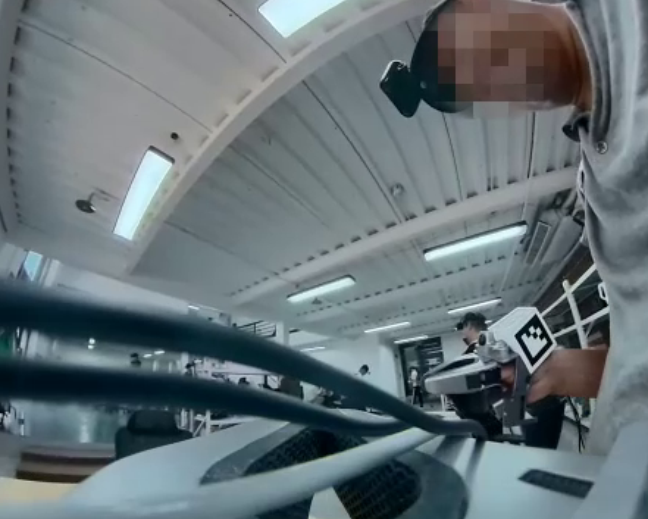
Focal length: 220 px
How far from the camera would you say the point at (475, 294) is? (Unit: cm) About 423 cm.
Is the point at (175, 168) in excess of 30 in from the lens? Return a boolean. True
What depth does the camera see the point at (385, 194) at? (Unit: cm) About 221 cm.
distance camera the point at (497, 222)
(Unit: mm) About 2509 mm.
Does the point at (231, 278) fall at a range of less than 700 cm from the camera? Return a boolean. True
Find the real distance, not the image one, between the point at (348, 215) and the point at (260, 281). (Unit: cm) About 199 cm.
